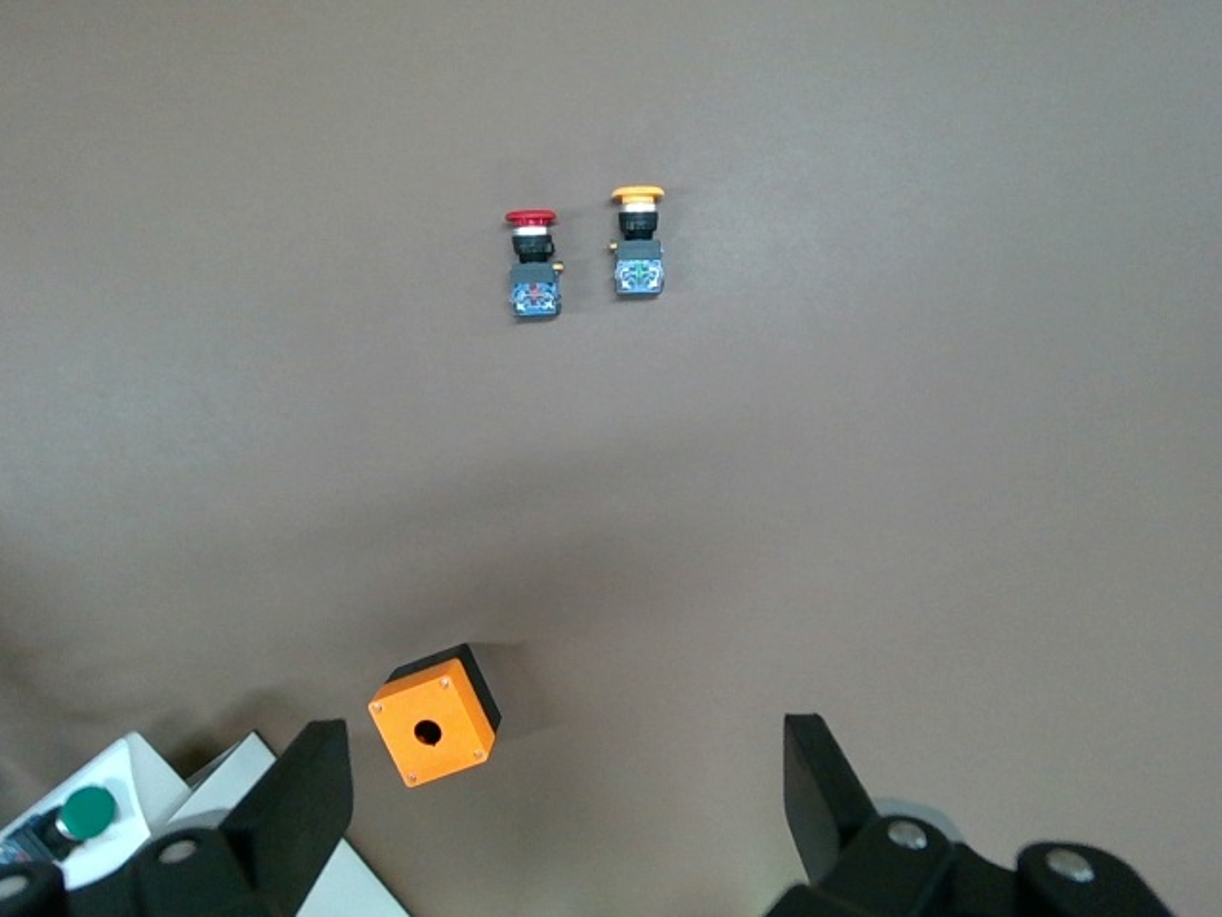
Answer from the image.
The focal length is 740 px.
[request] Name the smaller of the two real objects: the green button at (86, 812) or the orange box at (434, 711).
[reply] green button
[request] With the wrist camera held in place, toward which side should the green button at (86, 812) be moved to centre it horizontally in the image?
[reply] right
[request] Tell me the move, in the camera's own directions (left/right, up/down, forward/back), that brings the orange box at (434, 711) to where the green button at (86, 812) is. [millimetres] Positive means right and up and forward.
[reply] [-232, -54, -56]
